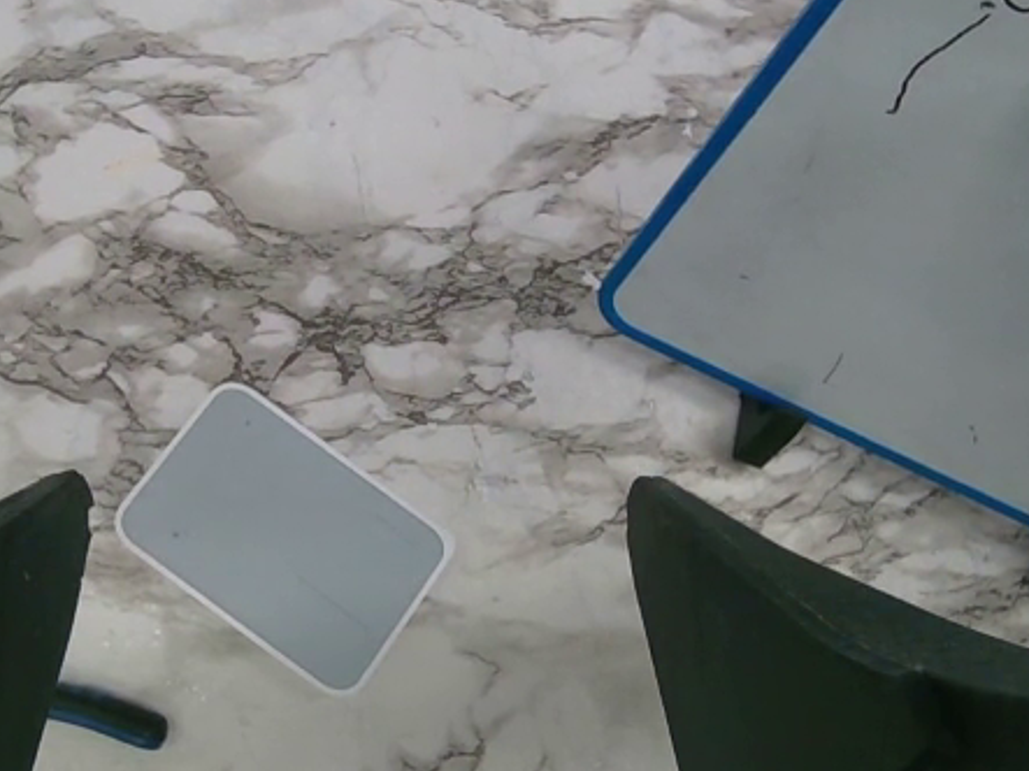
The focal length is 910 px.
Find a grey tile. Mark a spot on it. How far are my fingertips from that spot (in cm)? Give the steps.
Where the fingertips would meet: at (356, 498), depth ~ 14.9 cm
Grey tile: at (286, 570), depth ~ 31.4 cm
Forward = object depth - fingertip depth = 31.4 - 14.9 = 16.5 cm
Right of the fingertips ~ -3.2 cm
Down from the fingertips ~ 4.6 cm
Straight-line distance = sqrt(forward**2 + right**2 + down**2) = sqrt(16.5**2 + (-3.2)**2 + 4.6**2) = 17.4 cm
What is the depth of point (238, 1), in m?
0.386
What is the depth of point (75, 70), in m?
0.369
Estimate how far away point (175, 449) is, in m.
0.318
